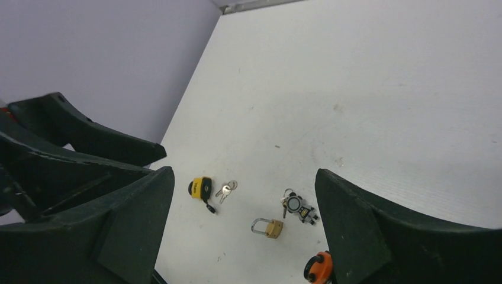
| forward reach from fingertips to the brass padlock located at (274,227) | 7.8 centimetres. |
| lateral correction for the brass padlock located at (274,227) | Right 4.4 centimetres. |
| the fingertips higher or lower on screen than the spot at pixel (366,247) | Higher. |
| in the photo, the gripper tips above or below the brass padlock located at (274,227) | Above. |
